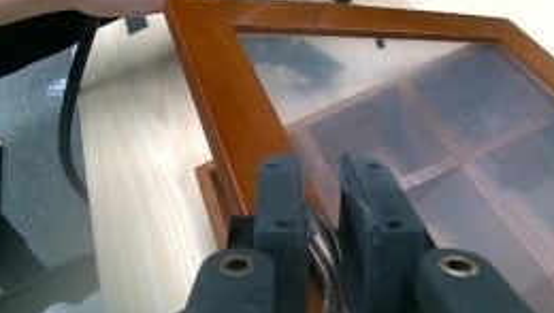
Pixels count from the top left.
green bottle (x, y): Not in the image.
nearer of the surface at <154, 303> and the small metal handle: small metal handle
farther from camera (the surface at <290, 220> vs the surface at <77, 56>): surface at <77, 56>
